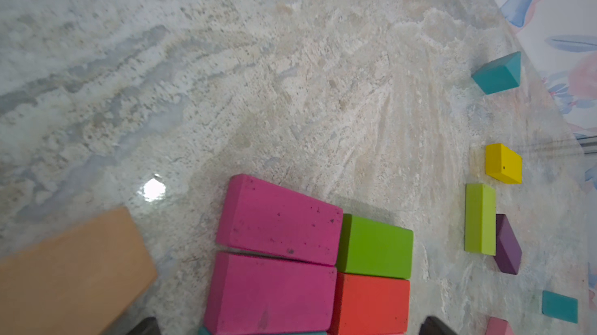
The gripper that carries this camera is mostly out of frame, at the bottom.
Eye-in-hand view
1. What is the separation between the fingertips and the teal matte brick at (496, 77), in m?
0.310m
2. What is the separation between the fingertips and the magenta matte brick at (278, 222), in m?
0.040m
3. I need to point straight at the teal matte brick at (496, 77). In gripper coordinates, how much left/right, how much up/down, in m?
right 0.208m / up 0.045m
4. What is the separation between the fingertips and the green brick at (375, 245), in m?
0.079m
